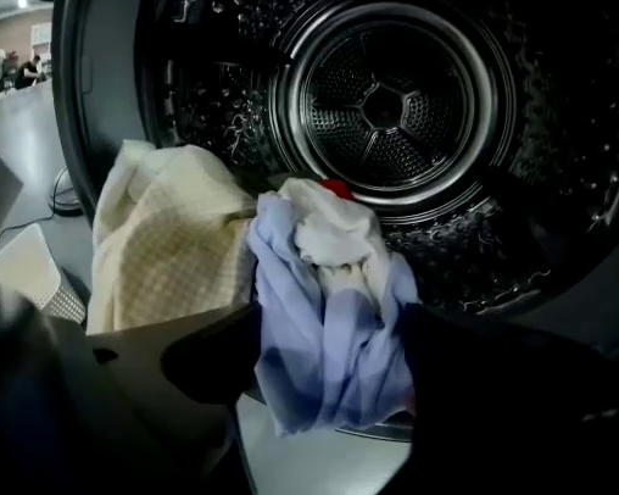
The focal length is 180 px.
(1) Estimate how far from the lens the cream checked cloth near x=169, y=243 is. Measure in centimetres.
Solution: 10.4
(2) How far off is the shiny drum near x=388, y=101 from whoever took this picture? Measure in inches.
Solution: 12.4
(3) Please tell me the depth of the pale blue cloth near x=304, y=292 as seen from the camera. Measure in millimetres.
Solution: 96
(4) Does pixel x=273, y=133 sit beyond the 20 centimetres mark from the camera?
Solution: yes
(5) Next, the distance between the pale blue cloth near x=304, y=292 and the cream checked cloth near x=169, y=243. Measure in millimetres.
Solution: 89
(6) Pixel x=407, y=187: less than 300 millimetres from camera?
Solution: no
